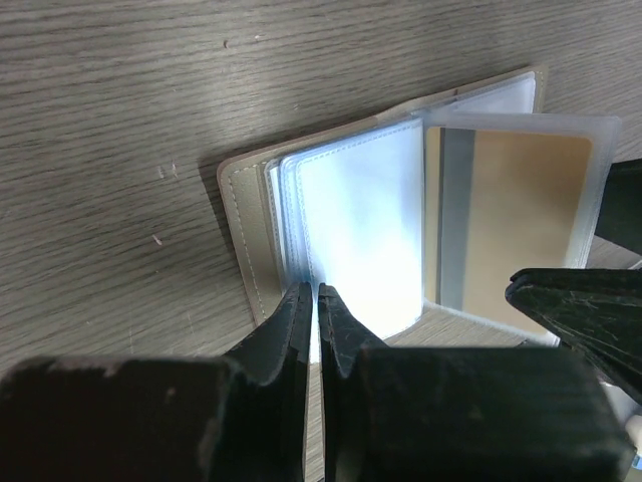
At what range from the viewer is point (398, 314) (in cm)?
18.4

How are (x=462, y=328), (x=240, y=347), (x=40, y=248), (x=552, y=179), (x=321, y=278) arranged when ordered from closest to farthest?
1. (x=240, y=347)
2. (x=40, y=248)
3. (x=552, y=179)
4. (x=321, y=278)
5. (x=462, y=328)

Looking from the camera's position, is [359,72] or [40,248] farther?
[359,72]

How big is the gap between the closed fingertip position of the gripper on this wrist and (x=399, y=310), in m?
0.05

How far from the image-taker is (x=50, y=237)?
0.345 ft

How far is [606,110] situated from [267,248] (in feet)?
0.71

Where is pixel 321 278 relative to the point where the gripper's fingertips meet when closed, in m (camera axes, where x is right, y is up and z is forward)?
(0.003, 0.005, 0.003)

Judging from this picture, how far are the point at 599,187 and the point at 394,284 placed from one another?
84 millimetres

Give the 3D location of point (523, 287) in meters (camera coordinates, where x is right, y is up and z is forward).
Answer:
(0.059, -0.013, 0.115)

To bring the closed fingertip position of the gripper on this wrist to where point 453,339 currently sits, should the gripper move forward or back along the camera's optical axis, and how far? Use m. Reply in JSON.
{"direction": "forward", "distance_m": 0.090}

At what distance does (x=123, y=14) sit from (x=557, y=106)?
199 millimetres

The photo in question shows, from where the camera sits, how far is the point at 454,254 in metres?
0.17

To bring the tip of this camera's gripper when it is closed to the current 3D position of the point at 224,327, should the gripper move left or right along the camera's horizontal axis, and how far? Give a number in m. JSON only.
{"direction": "left", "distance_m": 0.033}

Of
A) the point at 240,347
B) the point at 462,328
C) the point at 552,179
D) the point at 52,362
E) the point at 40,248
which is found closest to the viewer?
the point at 52,362

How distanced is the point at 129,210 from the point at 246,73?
0.171 feet

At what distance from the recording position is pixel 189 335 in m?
0.14

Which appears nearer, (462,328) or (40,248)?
(40,248)

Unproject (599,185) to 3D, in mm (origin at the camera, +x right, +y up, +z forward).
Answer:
(87, 18, 122)

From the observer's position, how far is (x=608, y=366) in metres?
0.12

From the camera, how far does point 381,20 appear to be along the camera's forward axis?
0.429 ft

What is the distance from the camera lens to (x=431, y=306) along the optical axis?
0.19 meters

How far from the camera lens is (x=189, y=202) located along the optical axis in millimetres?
121

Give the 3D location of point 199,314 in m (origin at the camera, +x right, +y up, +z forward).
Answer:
(-0.043, -0.025, 0.139)

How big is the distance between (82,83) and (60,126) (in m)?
0.01

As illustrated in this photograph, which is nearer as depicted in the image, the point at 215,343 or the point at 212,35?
the point at 212,35

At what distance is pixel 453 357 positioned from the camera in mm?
34

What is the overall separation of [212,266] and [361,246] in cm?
5.8
